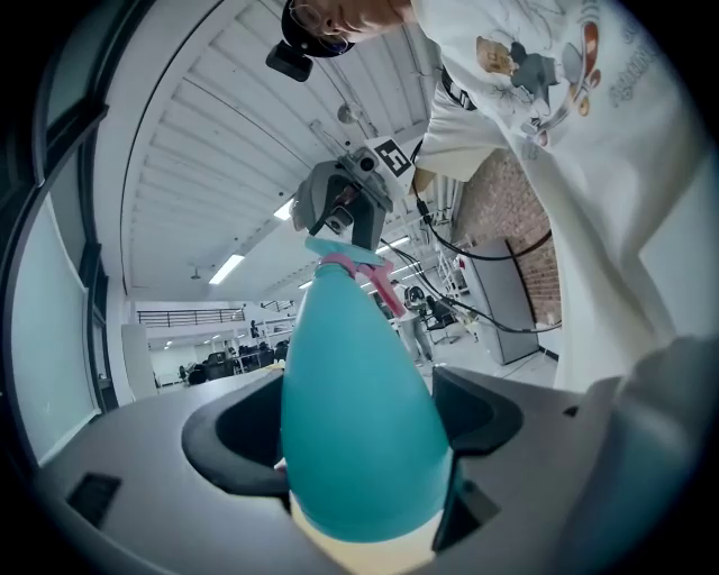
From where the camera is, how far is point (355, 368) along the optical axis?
7.1 centimetres

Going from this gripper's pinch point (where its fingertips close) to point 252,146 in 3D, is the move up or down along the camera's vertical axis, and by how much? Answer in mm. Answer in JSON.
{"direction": "up", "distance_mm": 1366}

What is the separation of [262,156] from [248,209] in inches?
31.64

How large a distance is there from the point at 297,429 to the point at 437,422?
0.07 meters

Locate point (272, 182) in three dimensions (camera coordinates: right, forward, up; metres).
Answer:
(-0.979, 1.641, 1.212)

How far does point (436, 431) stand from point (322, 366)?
2.54 inches

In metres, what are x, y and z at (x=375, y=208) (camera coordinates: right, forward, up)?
(0.025, 0.221, 0.110)

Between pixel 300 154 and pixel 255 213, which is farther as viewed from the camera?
pixel 255 213

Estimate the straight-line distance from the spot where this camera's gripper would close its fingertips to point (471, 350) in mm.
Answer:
3294

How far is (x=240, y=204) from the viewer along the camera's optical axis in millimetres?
1749

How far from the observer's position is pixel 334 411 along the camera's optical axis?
0.06 m

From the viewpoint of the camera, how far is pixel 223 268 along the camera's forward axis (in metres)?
2.33

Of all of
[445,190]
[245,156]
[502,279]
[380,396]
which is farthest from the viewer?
[445,190]

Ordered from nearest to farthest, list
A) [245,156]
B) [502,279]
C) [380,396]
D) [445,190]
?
[380,396]
[245,156]
[502,279]
[445,190]

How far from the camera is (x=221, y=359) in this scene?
2077mm

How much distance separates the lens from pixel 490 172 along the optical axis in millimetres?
1334

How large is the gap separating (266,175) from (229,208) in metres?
0.67

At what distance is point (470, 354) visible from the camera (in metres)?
2.42

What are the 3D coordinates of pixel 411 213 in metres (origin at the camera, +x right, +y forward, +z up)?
(1.078, 3.161, 1.489)

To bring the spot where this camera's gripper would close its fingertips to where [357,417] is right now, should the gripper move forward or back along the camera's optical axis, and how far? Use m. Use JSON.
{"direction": "back", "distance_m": 0.051}

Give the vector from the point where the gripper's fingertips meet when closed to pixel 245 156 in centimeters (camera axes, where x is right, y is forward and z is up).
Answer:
(-108.8, 109.7, 131.9)

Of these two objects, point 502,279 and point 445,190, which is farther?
point 445,190

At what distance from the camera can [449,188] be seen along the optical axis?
2224mm

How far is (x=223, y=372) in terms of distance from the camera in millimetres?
2002

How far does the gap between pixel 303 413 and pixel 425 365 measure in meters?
3.11

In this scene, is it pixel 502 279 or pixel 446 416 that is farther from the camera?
pixel 502 279

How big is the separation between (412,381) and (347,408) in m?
0.03
